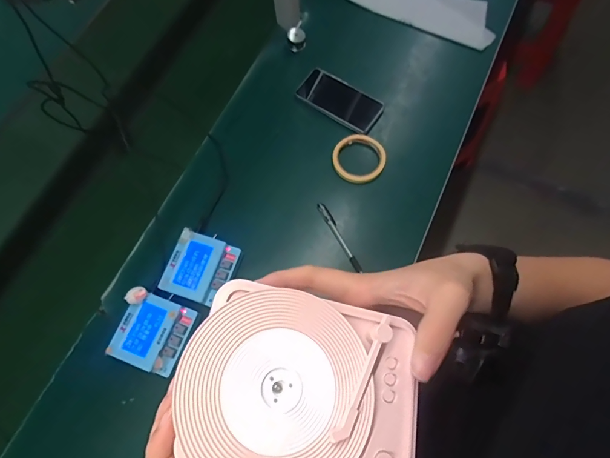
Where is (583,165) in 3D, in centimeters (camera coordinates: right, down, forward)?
(112.9, -25.6, 150.5)

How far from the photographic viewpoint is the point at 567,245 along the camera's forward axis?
4.931 ft

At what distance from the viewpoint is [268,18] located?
0.745 m

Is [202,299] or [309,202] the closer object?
[202,299]

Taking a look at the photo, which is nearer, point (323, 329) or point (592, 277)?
point (323, 329)

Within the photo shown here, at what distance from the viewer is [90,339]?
0.593 m

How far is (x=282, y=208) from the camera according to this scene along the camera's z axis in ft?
2.162

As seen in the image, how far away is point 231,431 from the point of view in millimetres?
177

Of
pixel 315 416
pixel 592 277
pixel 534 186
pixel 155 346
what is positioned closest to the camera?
pixel 315 416

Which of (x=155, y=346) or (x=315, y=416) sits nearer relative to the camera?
(x=315, y=416)

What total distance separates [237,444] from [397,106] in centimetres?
68.0

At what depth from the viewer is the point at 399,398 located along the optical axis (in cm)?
21.0

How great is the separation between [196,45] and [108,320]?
0.564 metres

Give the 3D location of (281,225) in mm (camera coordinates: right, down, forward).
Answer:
(-42, -7, 652)

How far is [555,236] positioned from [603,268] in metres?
1.404

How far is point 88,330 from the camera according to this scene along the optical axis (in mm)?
600

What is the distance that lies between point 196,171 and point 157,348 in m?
0.304

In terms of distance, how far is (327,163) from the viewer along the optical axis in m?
0.691

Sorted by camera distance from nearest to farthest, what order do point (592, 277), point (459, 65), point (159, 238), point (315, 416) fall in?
point (315, 416) < point (592, 277) < point (159, 238) < point (459, 65)

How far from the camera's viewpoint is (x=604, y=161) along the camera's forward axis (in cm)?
147.8

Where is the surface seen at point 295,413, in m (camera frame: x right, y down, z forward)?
(-0.005, 0.094, 0.188)

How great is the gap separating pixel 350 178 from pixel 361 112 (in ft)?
0.447

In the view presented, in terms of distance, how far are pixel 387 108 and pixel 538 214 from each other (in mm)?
1129
